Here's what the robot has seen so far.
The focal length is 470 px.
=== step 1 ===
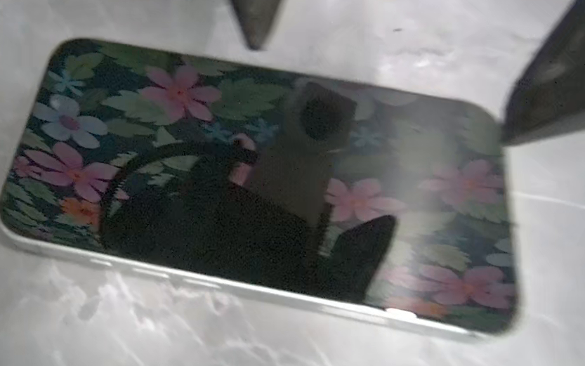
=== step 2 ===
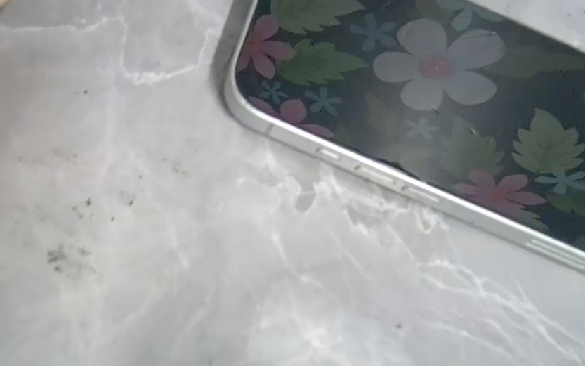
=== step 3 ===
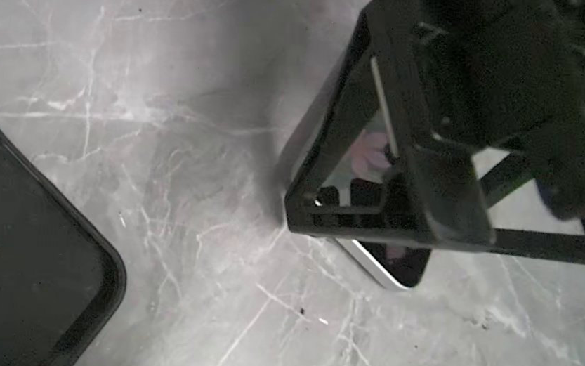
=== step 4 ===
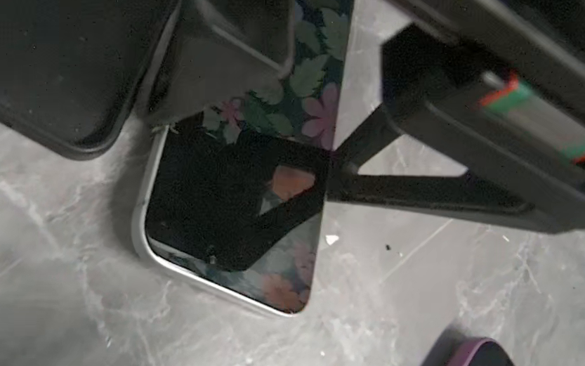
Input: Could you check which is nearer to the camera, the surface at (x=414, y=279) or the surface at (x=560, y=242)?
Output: The surface at (x=414, y=279).
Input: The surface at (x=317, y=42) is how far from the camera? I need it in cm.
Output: 20.4 centimetres.
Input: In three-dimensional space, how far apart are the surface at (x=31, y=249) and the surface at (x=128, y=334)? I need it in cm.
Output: 3.9 centimetres.
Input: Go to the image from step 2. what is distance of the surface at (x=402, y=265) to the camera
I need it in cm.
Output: 14.1 centimetres.
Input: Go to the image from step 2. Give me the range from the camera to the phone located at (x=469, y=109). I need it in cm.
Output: 15.9 centimetres.
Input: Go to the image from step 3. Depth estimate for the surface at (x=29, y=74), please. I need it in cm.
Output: 14.9 centimetres.
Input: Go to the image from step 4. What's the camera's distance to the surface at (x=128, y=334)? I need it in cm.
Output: 13.8 centimetres.
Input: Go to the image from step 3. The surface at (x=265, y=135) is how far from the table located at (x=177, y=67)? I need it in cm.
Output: 4.5 centimetres.
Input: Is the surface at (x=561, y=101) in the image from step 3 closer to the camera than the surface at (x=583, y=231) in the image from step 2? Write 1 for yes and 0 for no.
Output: 1
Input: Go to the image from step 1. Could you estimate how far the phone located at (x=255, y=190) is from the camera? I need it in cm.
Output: 13.8 centimetres.
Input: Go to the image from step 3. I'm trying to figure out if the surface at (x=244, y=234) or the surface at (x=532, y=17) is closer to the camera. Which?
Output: The surface at (x=532, y=17).
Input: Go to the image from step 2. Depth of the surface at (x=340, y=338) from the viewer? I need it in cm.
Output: 12.6 centimetres.
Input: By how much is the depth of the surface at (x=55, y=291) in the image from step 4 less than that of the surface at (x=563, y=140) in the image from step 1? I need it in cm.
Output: 5.3 centimetres.
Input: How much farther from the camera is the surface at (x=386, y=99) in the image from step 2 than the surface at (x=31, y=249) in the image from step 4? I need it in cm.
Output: 2.3 centimetres.
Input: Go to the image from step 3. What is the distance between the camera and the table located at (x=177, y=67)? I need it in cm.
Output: 18.5 centimetres.
